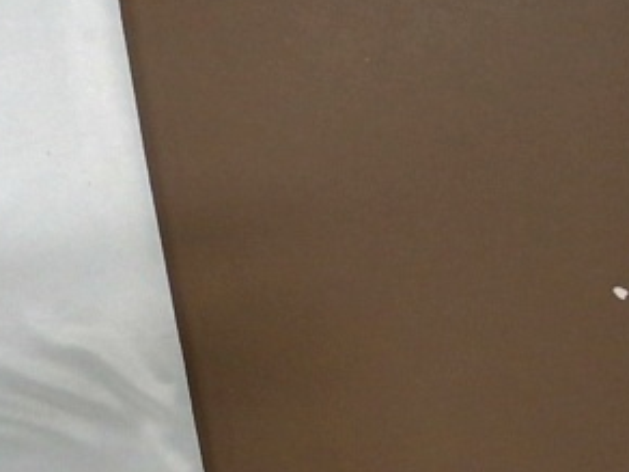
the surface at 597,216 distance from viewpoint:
56.4 cm
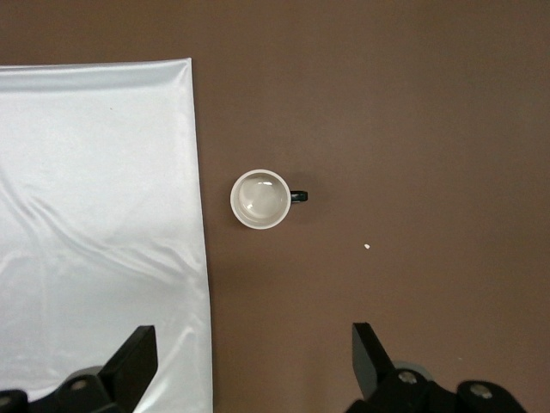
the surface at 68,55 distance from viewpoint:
57.9 cm
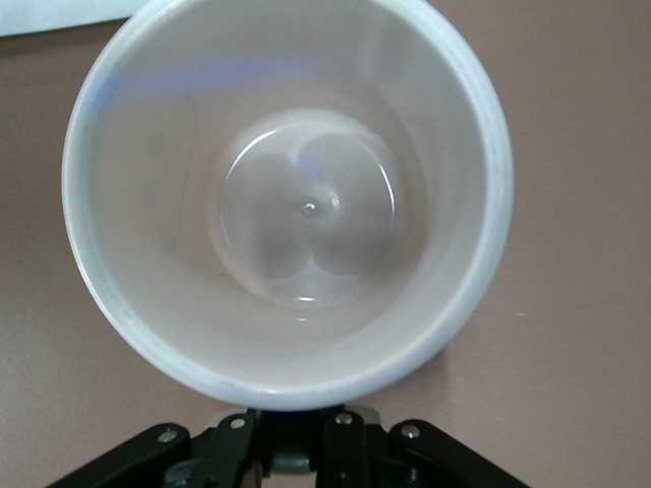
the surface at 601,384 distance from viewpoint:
16.2 cm
